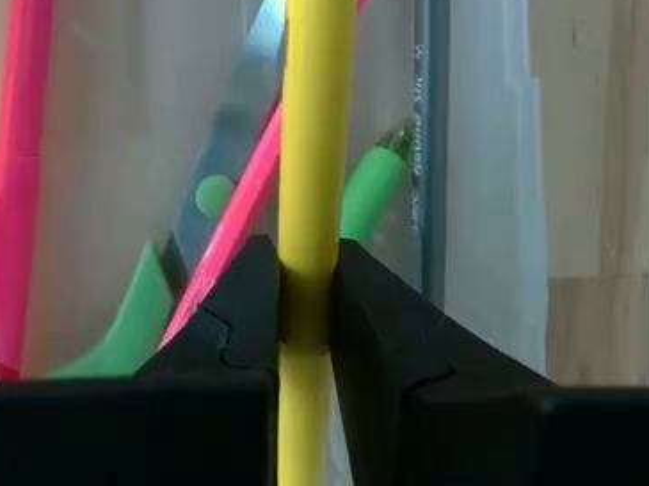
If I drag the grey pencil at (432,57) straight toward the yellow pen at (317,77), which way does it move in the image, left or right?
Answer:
left
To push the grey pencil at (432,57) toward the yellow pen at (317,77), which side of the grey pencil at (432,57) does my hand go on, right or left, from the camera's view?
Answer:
right
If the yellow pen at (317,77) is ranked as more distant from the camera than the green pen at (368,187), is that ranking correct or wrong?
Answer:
wrong
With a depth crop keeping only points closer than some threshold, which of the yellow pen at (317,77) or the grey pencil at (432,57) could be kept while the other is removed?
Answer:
the yellow pen
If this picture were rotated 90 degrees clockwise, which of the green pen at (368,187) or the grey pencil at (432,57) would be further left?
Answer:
the green pen
